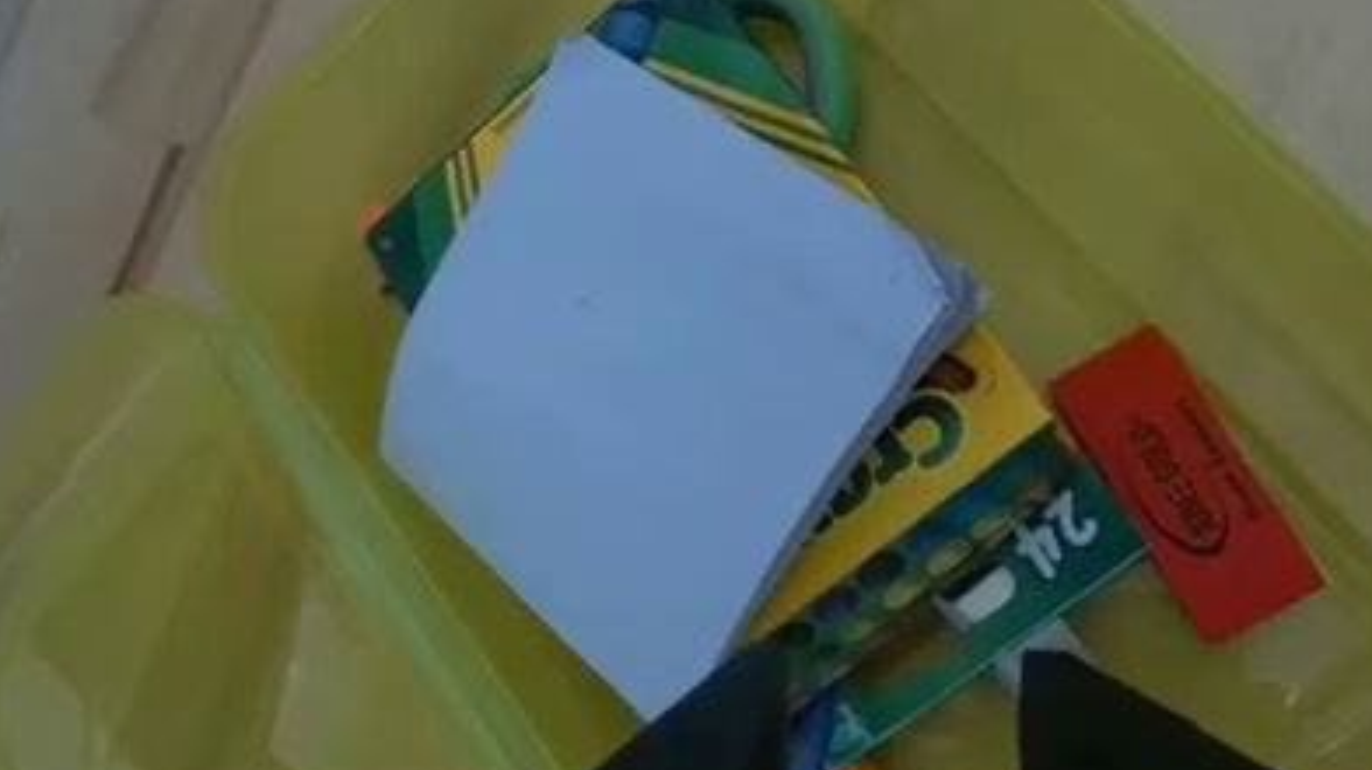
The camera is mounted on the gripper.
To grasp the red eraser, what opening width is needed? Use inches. 0.8 inches
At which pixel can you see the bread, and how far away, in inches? This photo doesn't show any bread.
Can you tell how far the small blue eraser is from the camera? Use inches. I can't tell, because I don't see any small blue eraser.
